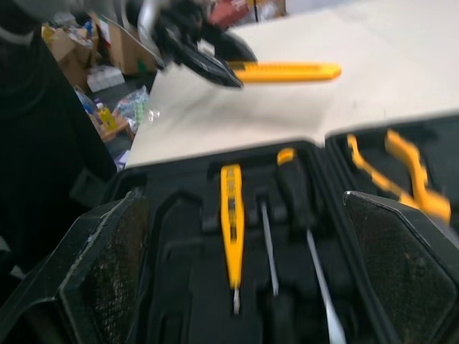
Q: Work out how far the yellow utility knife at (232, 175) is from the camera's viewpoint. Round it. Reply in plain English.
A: Measured from the camera, the yellow utility knife at (232, 175) is 24 cm away.
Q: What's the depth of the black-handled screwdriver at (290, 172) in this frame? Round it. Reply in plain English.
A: The camera is separated from the black-handled screwdriver at (290, 172) by 23 cm.
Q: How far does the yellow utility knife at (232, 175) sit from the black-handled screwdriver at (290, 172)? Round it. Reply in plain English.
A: The direct distance between the black-handled screwdriver at (290, 172) and the yellow utility knife at (232, 175) works out to 5 cm.
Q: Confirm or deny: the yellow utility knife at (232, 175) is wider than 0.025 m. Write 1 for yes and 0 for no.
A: 0
